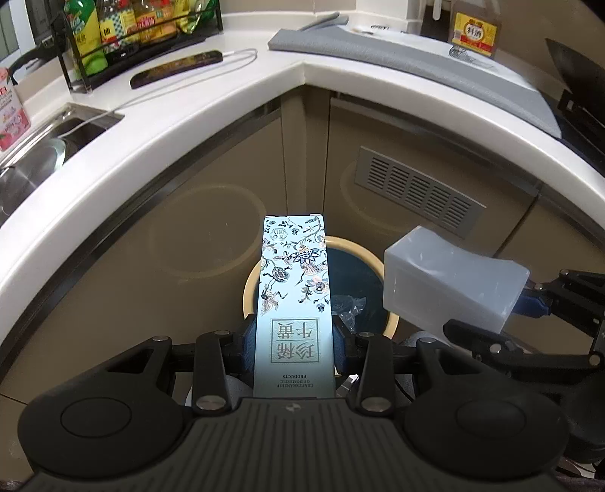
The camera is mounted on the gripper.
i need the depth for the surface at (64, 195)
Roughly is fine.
220 millimeters

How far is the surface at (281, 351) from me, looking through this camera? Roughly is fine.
119 millimeters

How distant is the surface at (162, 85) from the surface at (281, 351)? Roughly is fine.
436 millimeters

